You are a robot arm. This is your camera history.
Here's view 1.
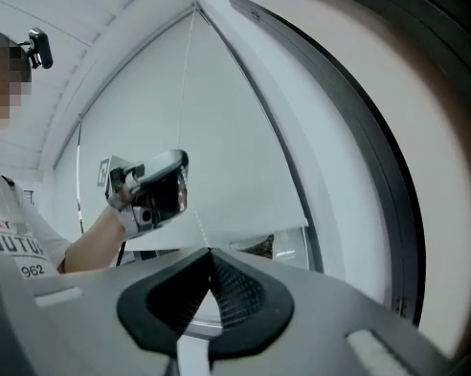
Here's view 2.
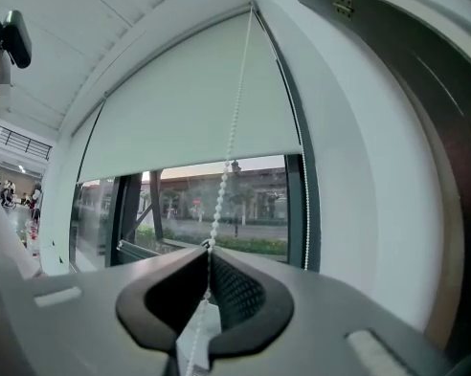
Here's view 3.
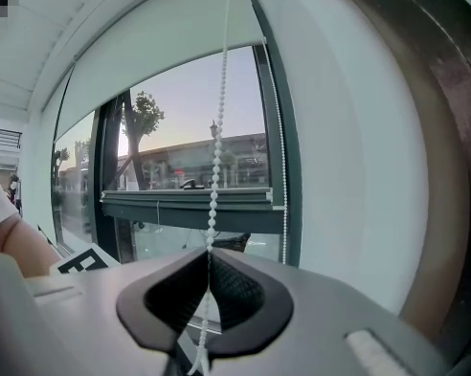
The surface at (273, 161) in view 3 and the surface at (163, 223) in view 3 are 43.4 cm apart.
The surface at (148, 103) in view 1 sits 66.1 cm from the camera.
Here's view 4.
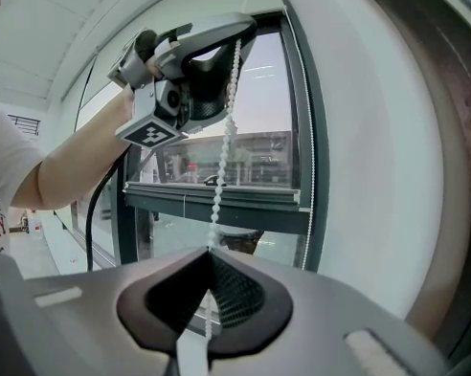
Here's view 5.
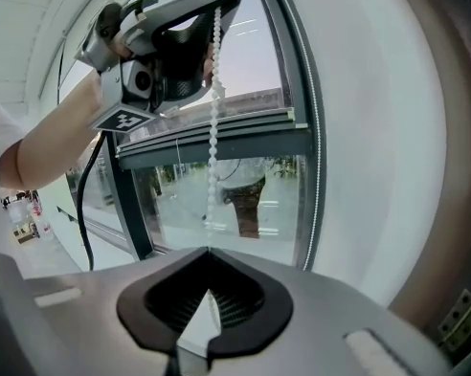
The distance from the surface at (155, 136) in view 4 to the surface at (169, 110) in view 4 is 3.6 cm.
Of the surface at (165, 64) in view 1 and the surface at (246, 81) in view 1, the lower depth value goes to the surface at (246, 81) in view 1.
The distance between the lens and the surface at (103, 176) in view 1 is 18.5 cm.
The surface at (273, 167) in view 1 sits 46.6 cm from the camera.
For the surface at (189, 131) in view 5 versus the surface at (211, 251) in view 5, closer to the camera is the surface at (211, 251) in view 5.
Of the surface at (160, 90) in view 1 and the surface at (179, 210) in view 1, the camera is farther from the surface at (160, 90) in view 1.
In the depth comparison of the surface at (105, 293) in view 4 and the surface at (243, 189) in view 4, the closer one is the surface at (105, 293) in view 4.
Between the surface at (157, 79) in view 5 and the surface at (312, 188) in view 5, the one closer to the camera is the surface at (157, 79) in view 5.
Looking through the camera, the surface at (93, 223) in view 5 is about 120.6 cm away.
